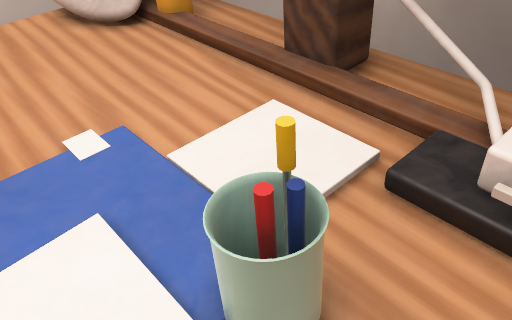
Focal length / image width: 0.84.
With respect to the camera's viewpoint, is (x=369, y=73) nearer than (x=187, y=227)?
No

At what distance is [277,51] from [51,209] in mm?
511

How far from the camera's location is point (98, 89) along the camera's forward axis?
846 mm

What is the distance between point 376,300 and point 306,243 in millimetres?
99

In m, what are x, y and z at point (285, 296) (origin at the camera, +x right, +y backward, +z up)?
(0.023, -0.344, -0.108)

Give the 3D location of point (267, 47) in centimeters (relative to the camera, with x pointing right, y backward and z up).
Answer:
(2.3, -87.8, 22.8)

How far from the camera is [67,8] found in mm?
1158

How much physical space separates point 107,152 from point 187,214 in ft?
0.65

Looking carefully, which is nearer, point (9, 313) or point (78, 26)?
point (9, 313)

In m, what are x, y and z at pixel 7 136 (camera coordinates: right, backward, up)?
(-0.420, -0.732, 0.040)

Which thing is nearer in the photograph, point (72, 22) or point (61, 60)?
point (61, 60)

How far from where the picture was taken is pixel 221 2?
3.994 feet

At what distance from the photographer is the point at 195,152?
0.64 m

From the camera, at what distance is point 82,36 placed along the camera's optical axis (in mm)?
1079

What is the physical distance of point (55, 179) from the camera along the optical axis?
2.009ft

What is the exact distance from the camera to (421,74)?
2.652 feet

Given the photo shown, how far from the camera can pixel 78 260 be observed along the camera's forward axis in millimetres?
475

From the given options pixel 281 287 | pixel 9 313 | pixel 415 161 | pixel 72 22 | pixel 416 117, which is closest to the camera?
pixel 281 287

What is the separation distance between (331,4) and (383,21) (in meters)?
0.73

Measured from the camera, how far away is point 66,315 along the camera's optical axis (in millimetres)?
424

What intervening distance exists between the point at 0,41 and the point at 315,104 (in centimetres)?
84.3

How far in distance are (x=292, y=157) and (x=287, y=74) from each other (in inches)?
19.40

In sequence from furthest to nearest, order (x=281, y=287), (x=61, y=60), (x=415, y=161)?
1. (x=61, y=60)
2. (x=415, y=161)
3. (x=281, y=287)
